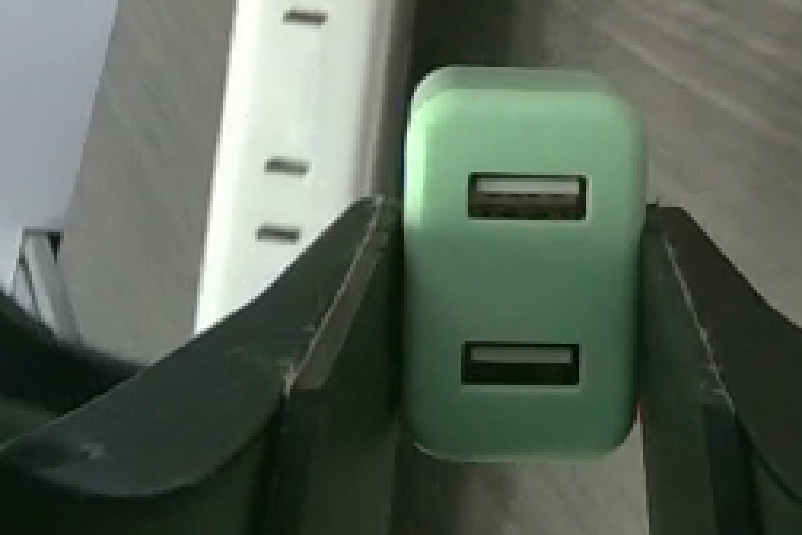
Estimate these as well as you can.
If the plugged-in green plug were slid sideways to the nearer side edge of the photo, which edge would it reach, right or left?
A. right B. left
A. right
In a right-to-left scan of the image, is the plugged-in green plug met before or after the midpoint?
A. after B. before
B. before
